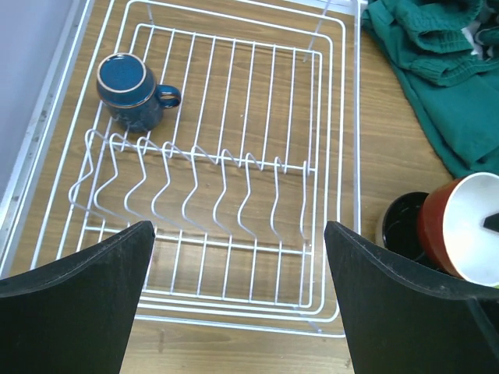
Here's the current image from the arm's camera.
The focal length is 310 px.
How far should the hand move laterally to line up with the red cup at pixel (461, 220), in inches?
right: 9.9
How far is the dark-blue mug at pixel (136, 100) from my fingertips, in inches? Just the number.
9.7
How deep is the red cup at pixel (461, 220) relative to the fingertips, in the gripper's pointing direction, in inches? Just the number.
4.7
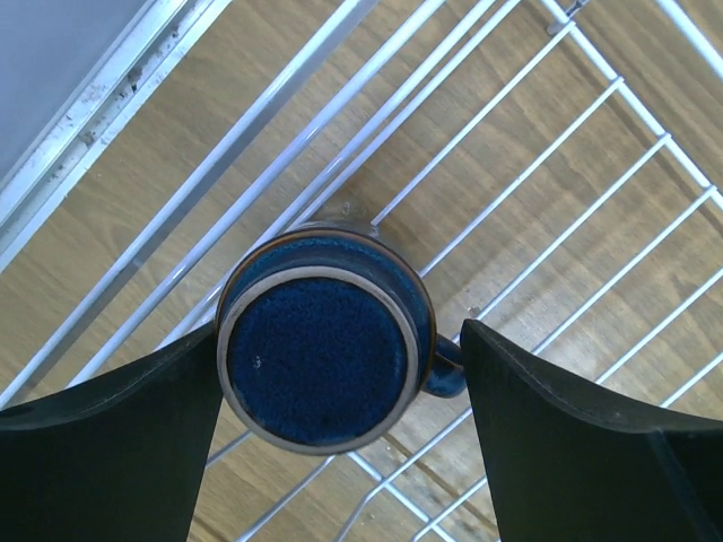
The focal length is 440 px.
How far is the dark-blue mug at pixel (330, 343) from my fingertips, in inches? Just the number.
1.6
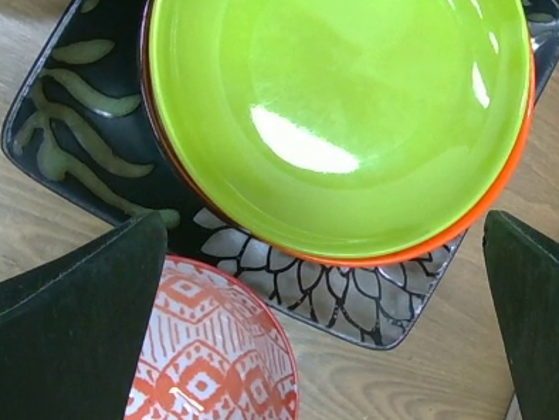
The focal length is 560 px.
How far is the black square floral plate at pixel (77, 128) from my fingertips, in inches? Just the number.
4.7
